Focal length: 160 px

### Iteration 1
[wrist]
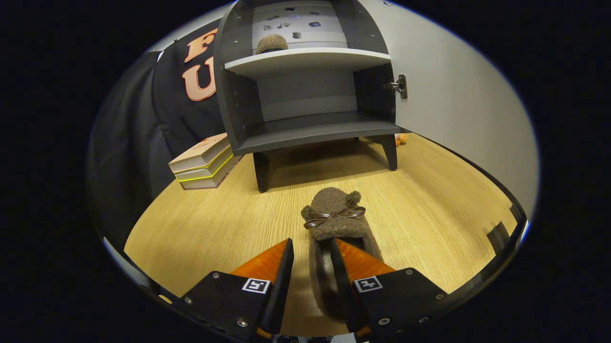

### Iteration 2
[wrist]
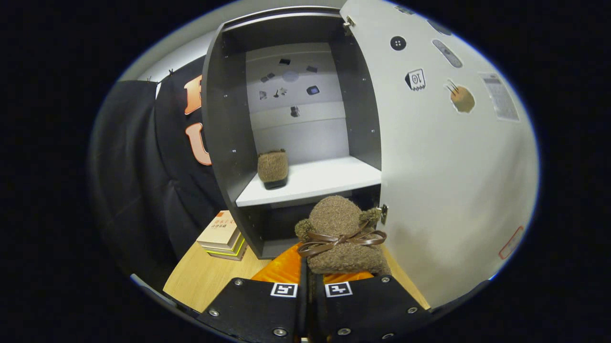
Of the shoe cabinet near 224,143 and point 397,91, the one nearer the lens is point 397,91.
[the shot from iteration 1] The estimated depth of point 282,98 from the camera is 412 mm.
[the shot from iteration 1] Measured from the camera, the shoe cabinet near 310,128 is 296 mm away.
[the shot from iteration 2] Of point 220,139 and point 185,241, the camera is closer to point 220,139.
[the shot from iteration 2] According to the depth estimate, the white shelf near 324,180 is 339 mm from the camera.
